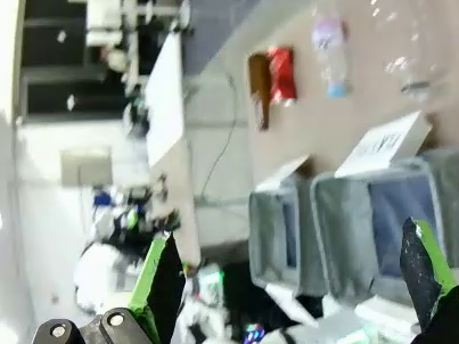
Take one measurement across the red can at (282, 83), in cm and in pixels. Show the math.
Actual size: about 13.3 cm
Edge pixels: (279, 47), (284, 104)
Size in pixels = sqrt((284 - 279)^2 + (104 - 47)^2) = 57 px
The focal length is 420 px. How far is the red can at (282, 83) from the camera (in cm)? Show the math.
Distance = focal length * actual size / size in pixels = 420 * 13.3 / 57 = 98.0 cm
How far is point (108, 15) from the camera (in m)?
4.57
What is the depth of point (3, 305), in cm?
369.3
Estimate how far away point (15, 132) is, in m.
5.00
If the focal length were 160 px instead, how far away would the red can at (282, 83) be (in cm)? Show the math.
Distance = focal length * actual size / size in pixels = 160 * 13.3 / 57 = 37.3 cm
